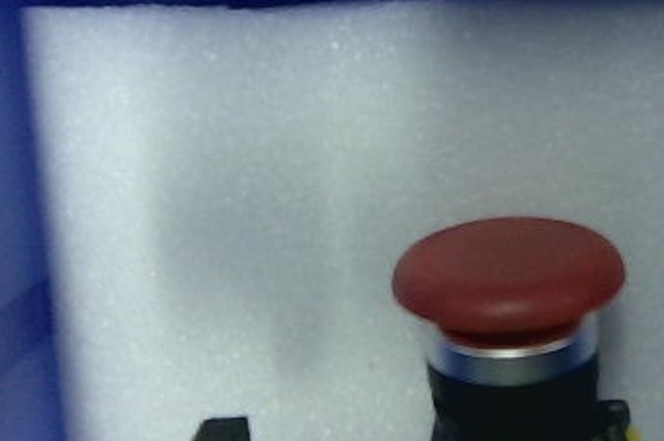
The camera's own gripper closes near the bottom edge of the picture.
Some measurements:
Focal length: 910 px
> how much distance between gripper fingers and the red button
3.7 centimetres
